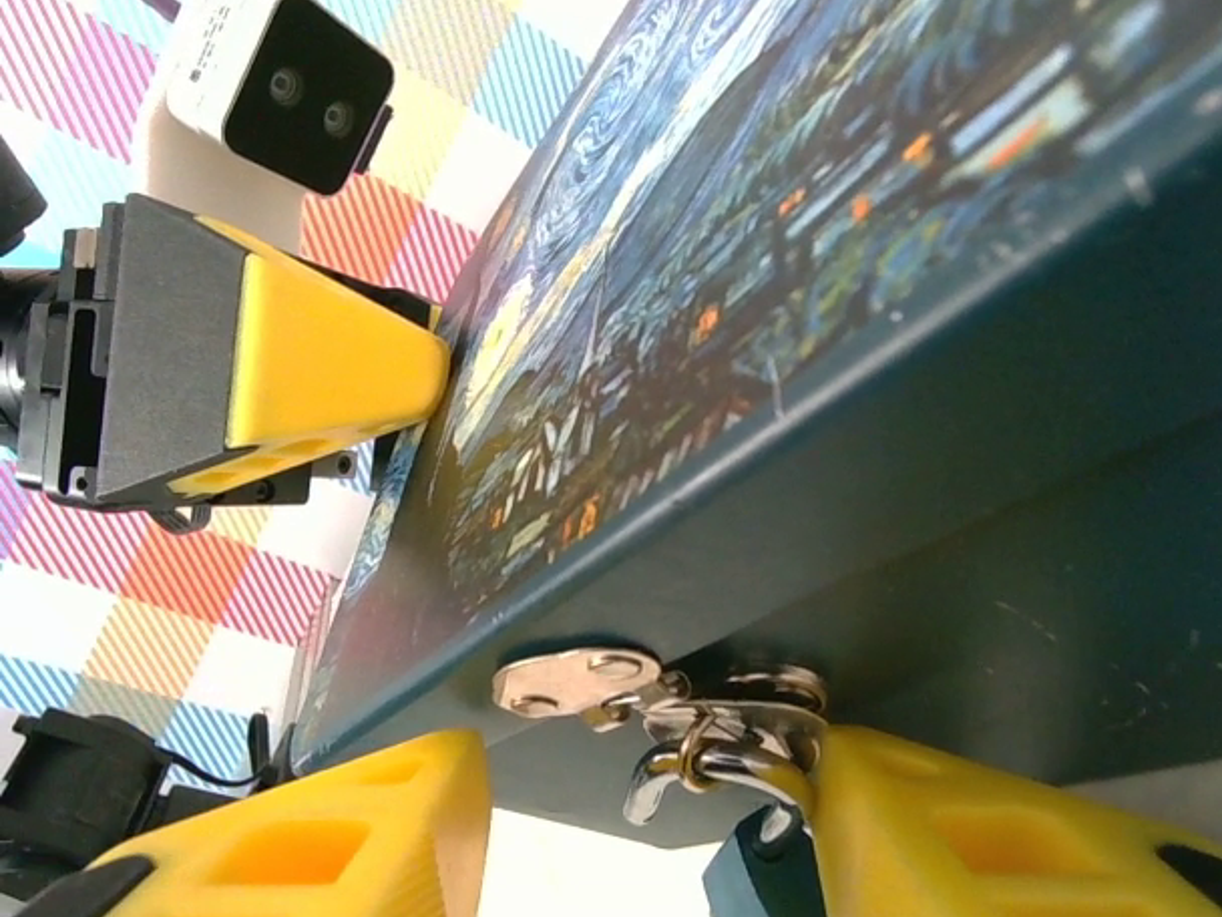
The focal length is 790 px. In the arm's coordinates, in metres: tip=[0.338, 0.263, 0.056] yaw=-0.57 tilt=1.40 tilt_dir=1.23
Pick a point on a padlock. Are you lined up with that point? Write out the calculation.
Padlock: at (754, 893)
Going straight down, the gripper lands at: (646, 767)
Offset right in the image ≈ -0.007 m (as if seen from straight overhead; perspective puts the point's pixel right of the landing spot)
Offset up in the image ≈ -0.008 m
Image right, in the arm's axes = (cos(yaw), sin(yaw)) = (cos(-0.57), sin(-0.57)) = (0.842, -0.540)
Image up, in the arm's axes = (-sin(yaw), cos(yaw)) = (0.540, 0.842)
Move = offset right × image right + offset up × image up = -0.007 × (0.842, -0.540) + (-0.008) × (0.540, 0.842) = (-0.010, -0.003) m
Target = tip + move = (0.338, 0.263) + (-0.010, -0.003) = (0.328, 0.260) m
Length of the move = √((-0.010)² + (-0.003)²) = 0.010 m
Lined up (within 0.02 m)? 0.010 < 0.02, so yes
